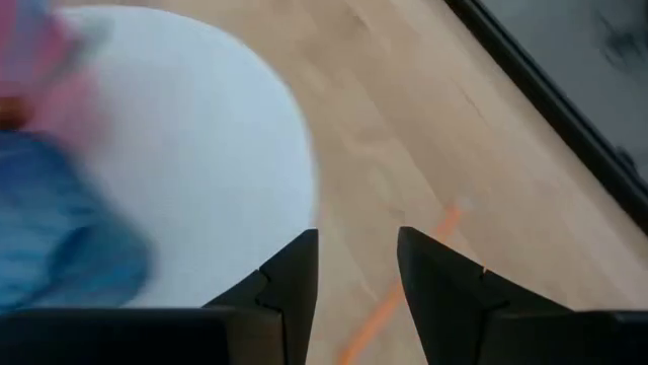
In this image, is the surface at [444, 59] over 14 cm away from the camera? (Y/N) Y.
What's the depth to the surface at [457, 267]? About 0.075 m.
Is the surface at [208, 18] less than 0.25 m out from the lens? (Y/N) N.
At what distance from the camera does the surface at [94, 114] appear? About 0.283 m.
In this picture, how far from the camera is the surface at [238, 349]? About 0.038 m.
